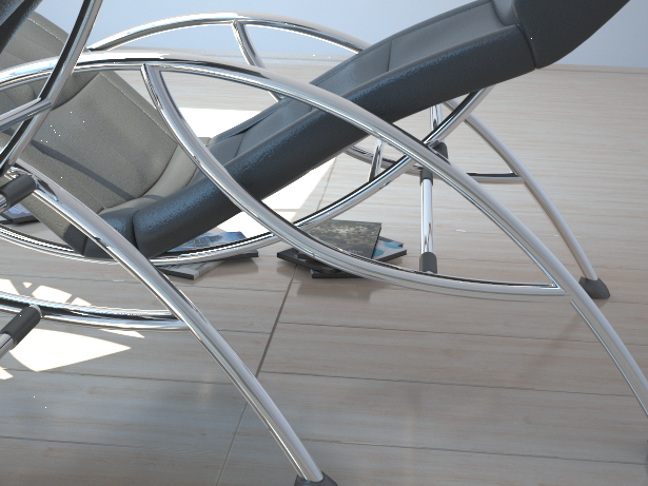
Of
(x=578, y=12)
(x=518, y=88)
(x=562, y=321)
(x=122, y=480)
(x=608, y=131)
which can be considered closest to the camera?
(x=578, y=12)

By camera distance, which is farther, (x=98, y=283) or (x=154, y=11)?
(x=154, y=11)

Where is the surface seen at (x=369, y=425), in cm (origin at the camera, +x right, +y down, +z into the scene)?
(8, 33, 172)

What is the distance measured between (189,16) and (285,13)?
4.13m

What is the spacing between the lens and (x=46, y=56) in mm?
2070

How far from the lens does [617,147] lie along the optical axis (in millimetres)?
3987

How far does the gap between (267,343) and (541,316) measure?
663mm

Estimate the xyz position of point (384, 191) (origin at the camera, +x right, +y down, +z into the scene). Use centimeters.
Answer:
(21, -18, 322)

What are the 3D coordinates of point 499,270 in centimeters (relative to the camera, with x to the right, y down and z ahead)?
(47, 7, 251)

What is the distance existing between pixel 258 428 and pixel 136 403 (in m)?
0.25

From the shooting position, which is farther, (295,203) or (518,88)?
(518,88)

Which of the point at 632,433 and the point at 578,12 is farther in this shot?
the point at 632,433

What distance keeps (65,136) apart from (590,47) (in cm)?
493

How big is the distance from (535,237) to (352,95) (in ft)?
1.26

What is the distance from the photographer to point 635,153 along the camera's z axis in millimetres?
3882

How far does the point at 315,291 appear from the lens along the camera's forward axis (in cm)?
233

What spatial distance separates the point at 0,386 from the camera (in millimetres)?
1831

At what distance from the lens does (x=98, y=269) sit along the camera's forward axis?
244 centimetres

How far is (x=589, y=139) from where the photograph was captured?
412cm

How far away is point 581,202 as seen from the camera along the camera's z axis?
315cm

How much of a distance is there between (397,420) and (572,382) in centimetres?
40

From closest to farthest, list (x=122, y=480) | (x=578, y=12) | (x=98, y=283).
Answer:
(x=578, y=12) < (x=122, y=480) < (x=98, y=283)

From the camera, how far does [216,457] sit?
5.28 feet
